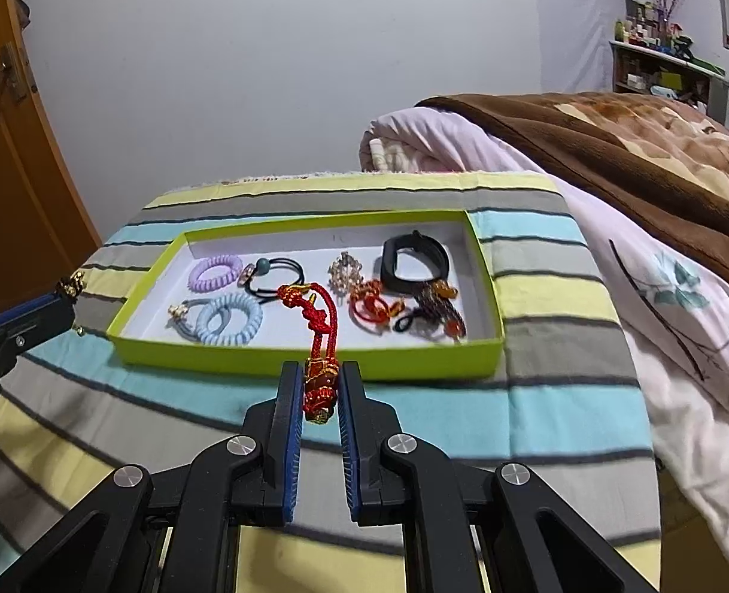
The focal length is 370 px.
- distance from the lime-green tray at (409,362) to the red knotted charm at (320,393): 10.3 cm
- the striped cloth at (528,413) z distance from camera: 19.4 cm
- the silver brooch at (346,268) camera distance: 30.9 cm
- distance from camera to the lime-green tray at (409,362): 21.1 cm
- d_depth(pixel (264,97), the red knotted charm at (320,393)): 102.8 cm
- pixel (101,263) depth from viewpoint: 38.1 cm
